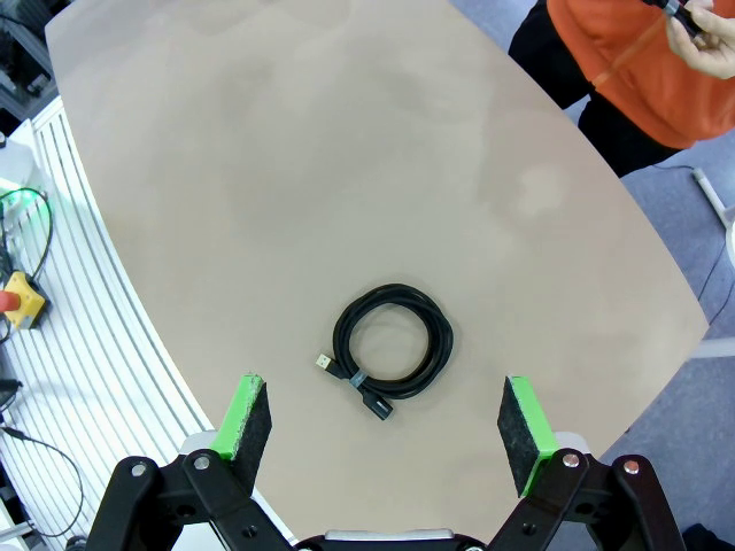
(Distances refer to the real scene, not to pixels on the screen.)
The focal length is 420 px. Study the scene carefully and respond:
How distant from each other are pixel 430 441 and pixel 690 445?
1.56 meters

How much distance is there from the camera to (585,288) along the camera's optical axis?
1.510 ft

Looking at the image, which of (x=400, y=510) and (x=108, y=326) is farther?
(x=108, y=326)

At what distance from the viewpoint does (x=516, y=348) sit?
44.8cm

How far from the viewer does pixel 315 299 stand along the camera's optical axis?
0.46 m

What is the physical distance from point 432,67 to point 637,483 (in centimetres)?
55.8

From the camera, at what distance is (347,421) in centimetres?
43.5

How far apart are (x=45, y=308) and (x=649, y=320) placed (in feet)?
3.21

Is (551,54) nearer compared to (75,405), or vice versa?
(75,405)

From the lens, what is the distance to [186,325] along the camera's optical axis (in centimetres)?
45.4

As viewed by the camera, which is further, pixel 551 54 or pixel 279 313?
pixel 551 54

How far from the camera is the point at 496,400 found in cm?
43.8

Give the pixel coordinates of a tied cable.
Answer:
(393,341)

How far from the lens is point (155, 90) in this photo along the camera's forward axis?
51.3cm

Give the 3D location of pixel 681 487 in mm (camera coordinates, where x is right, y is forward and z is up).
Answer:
(1277, 1207, -827)

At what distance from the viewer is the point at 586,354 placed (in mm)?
446

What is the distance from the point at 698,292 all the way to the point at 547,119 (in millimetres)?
1441

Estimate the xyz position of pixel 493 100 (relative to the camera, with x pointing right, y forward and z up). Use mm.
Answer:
(166, 505, 248)
